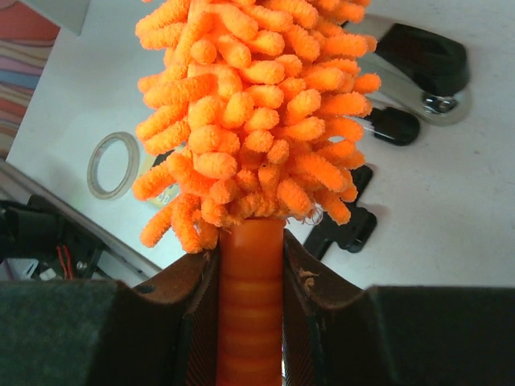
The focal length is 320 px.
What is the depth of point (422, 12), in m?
0.27
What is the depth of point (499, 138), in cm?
22.9
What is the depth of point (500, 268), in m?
0.21
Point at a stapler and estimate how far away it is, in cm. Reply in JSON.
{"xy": [421, 66], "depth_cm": 21.2}
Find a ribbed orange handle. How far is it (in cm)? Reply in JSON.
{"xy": [251, 263], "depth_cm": 10.8}
